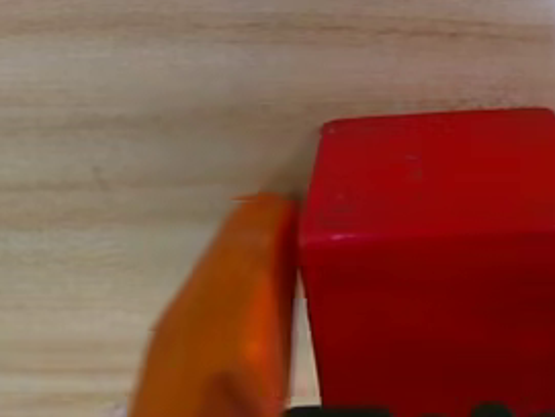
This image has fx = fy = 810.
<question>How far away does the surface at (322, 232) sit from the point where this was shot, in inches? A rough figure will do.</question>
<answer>Maybe 4 in.</answer>
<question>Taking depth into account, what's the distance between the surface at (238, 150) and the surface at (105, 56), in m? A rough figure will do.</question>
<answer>I'd say 0.03 m.</answer>
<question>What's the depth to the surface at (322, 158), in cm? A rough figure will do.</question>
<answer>Its depth is about 13 cm.</answer>
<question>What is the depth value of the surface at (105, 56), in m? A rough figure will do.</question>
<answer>Estimated at 0.14 m.</answer>
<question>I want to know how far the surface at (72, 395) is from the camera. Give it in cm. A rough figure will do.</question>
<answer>18 cm or so.</answer>
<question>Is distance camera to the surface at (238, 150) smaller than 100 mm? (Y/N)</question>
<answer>N</answer>
